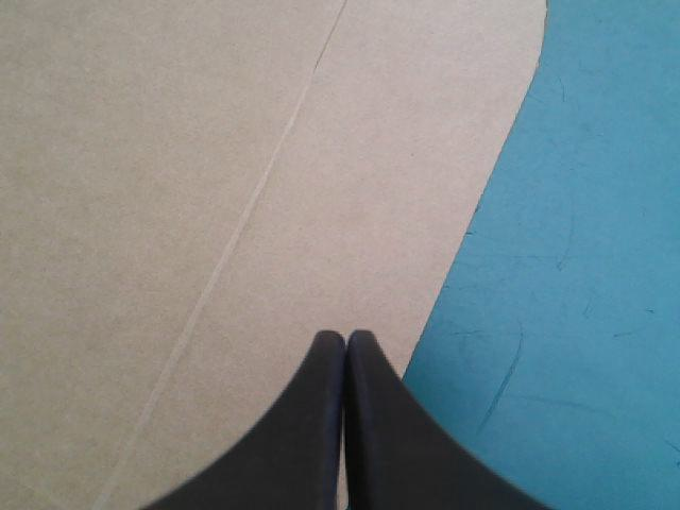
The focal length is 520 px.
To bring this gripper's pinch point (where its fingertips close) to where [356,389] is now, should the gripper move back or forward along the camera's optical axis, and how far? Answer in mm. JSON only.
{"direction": "back", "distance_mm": 30}

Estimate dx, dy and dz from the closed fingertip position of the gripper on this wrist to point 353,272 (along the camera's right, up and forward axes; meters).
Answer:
(0.006, 0.012, 0.124)

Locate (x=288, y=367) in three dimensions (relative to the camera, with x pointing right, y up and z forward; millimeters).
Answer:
(-23, -63, 240)

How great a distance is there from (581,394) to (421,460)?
19.2 centimetres

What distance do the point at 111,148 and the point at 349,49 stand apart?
12.9 centimetres

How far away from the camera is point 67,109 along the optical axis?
0.883 ft

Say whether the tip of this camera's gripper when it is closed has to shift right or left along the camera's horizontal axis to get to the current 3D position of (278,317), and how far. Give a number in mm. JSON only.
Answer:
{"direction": "left", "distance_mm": 29}

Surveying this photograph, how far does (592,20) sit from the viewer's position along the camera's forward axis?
0.260 metres

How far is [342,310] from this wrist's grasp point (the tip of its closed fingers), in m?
0.122

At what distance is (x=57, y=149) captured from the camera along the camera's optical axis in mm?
266

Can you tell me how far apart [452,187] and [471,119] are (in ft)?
0.116

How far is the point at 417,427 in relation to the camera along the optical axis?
0.262 ft

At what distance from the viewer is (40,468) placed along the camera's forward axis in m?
0.238

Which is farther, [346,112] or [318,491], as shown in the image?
[346,112]

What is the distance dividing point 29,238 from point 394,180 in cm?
18.0

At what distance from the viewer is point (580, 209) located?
24.7 centimetres

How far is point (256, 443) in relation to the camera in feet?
0.244

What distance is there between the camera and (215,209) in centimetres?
25.5

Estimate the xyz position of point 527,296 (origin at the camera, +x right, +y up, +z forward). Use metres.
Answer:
(0.087, -0.031, 0.241)

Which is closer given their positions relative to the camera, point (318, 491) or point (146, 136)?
point (318, 491)

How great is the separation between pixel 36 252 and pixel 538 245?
23.9cm

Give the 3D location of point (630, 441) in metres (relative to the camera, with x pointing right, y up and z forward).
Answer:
(0.125, -0.091, 0.227)

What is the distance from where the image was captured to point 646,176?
0.247 meters

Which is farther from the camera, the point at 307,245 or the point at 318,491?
the point at 307,245

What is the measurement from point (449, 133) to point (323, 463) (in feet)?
0.687
